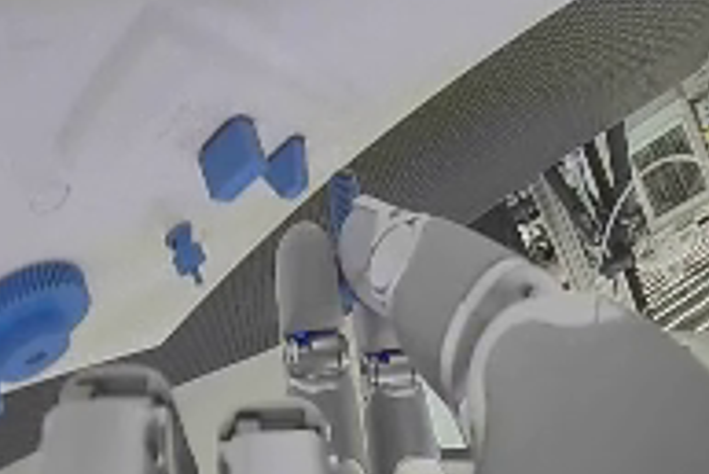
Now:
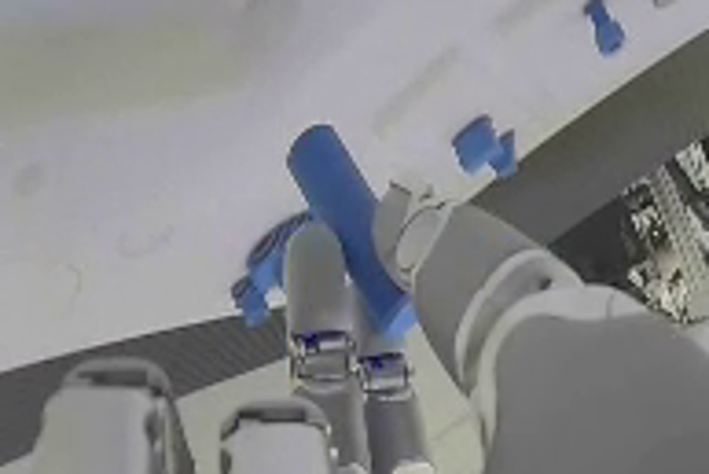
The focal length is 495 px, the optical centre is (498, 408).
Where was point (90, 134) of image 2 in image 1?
out of view
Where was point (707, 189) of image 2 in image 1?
[591, 198]
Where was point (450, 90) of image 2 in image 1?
[161, 79]
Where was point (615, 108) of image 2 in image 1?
[461, 104]
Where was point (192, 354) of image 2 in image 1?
out of view
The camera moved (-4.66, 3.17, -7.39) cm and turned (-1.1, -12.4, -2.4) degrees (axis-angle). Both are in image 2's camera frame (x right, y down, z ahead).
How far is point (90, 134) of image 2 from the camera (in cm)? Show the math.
In image 1: out of view, so can't triangulate
Depth by eye ≈ 10.8 cm
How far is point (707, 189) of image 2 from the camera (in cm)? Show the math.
In image 1: (591, 198)
Lens distortion: too large to triangulate
Depth by eye ≈ 76.6 cm
